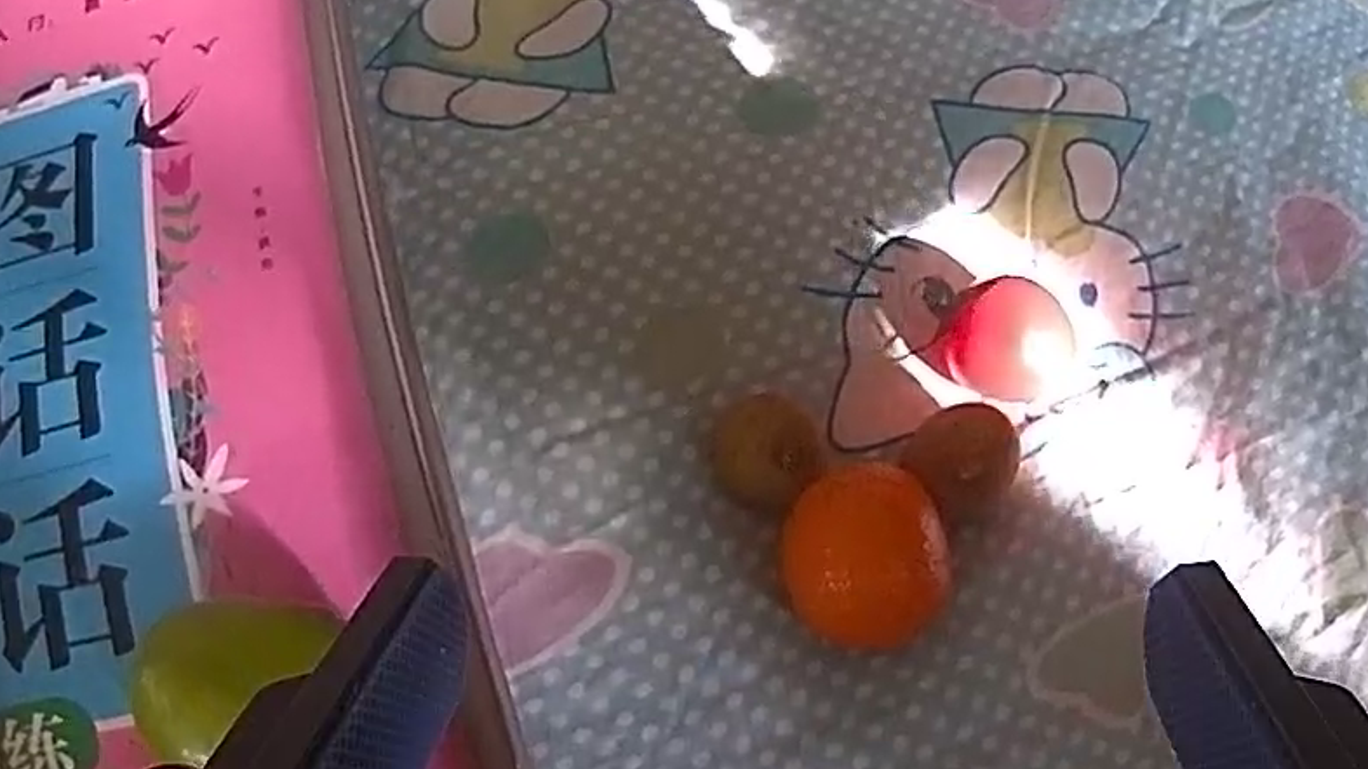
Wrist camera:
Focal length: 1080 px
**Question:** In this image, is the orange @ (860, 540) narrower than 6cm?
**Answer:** Yes.

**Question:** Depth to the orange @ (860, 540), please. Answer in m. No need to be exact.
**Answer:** Around 0.21m.

